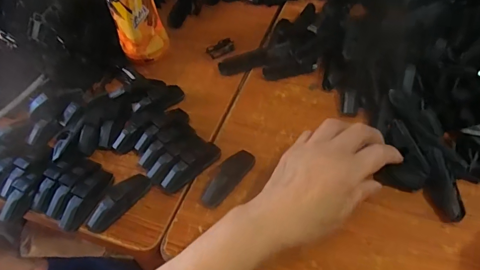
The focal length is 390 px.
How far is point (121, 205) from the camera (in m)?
0.390
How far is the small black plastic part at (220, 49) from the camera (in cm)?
55.0
